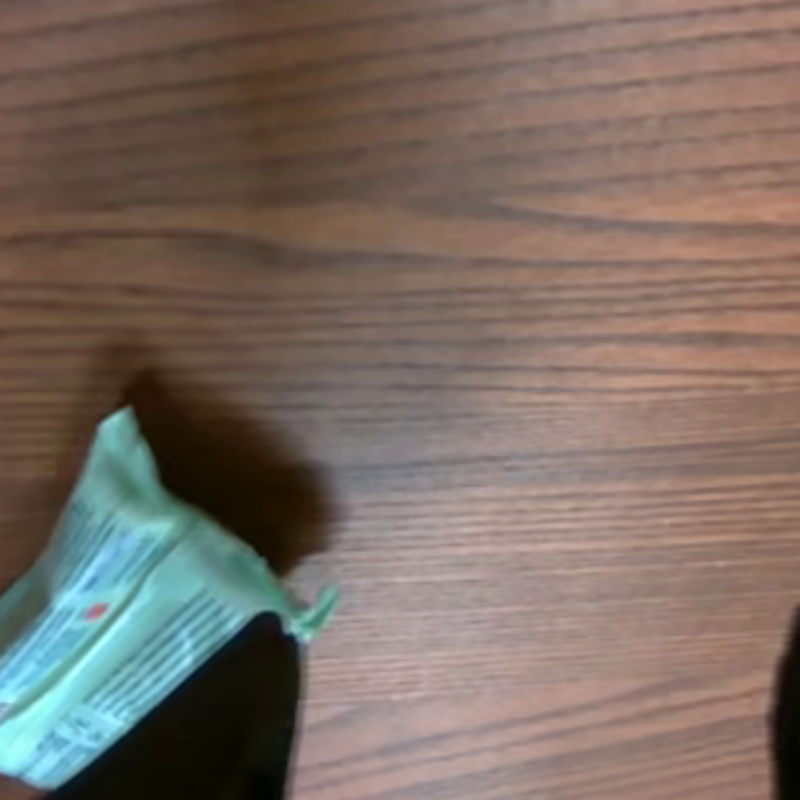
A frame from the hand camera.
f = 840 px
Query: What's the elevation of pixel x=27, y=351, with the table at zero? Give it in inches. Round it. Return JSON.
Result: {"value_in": 0}
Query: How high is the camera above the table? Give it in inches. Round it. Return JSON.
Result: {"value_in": 8}
